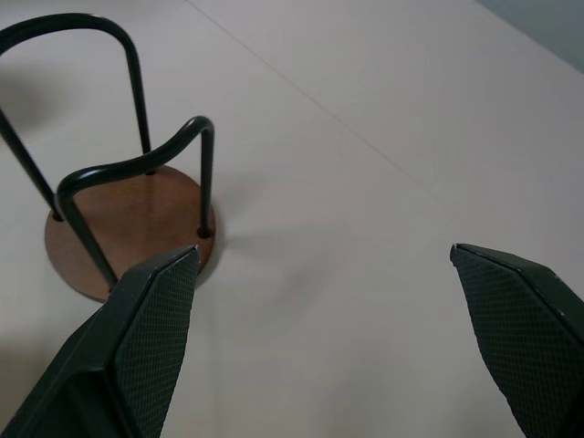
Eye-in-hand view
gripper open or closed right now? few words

It's open

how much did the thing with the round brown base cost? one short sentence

I can't tell its price from the photo.

which is deeper point x=13, y=328 or point x=315, y=71

Point x=315, y=71 is the more distant one.

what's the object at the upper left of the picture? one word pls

Holder

Tell me the distance between the camera and point x=20, y=241.

About 0.233 meters.

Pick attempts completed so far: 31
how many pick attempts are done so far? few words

31 pick attempts

